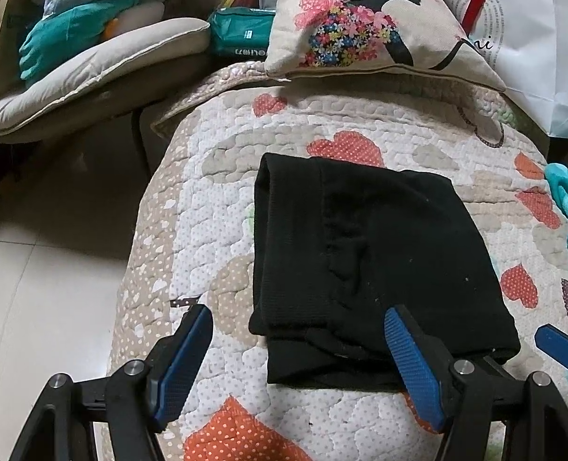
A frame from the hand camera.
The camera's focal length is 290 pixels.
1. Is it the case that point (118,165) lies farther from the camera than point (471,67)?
Yep
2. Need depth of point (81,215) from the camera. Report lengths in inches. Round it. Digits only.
26
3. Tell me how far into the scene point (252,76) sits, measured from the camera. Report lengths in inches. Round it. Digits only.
16
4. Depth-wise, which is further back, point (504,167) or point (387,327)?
point (504,167)
